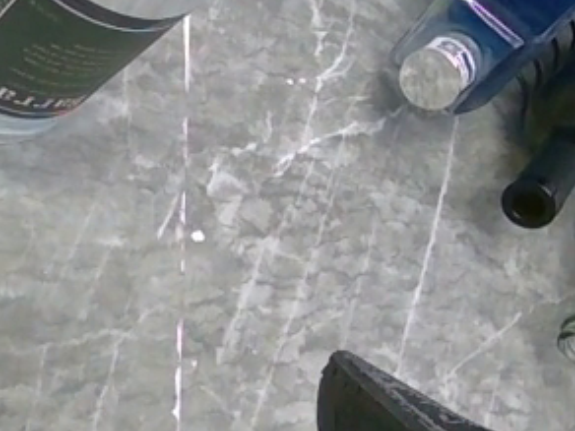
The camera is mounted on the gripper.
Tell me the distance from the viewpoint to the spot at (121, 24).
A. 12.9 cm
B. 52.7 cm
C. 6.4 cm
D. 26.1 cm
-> D
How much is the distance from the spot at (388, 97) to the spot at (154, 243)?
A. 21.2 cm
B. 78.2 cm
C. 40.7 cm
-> A
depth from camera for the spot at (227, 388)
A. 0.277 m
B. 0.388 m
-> B
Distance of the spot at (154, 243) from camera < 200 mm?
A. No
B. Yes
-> A
